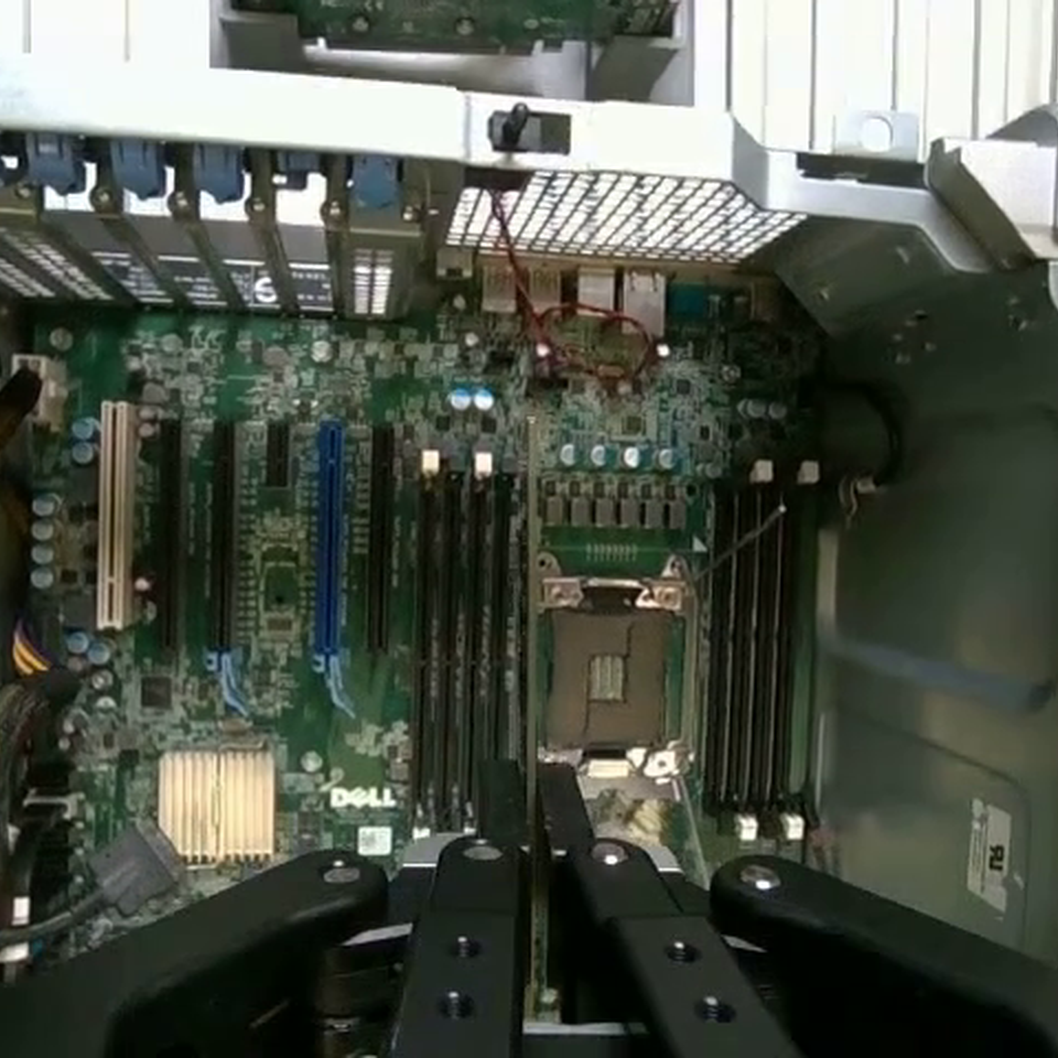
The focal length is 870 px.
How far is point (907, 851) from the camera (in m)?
0.311
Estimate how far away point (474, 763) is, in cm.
35.4
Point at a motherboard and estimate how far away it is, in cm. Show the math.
Pixel: (351, 563)
Edges: (27, 610), (788, 570)
Span in the image = √((788 − 27)² + (610 − 570)²) = 762 px
Real span ≈ 30.8 cm
Distance from the camera = focal length × real span ÷ span in the image = 870 × 30.8 ÷ 762 = 35.2 cm
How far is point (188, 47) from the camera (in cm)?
35.5
